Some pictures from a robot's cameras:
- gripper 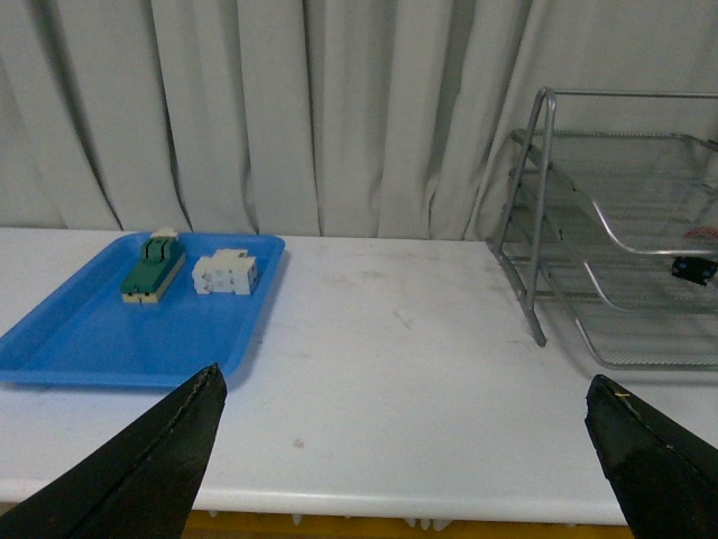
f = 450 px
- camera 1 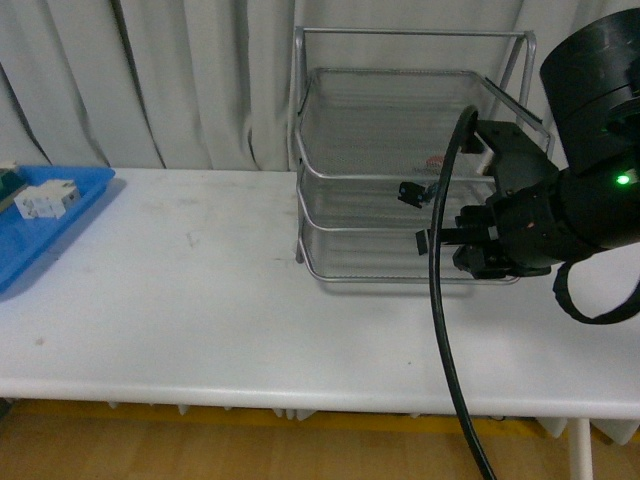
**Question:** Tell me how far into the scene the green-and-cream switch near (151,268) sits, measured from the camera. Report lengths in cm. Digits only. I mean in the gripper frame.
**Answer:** 60.9

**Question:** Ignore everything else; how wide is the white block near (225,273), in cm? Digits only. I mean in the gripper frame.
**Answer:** 8.3

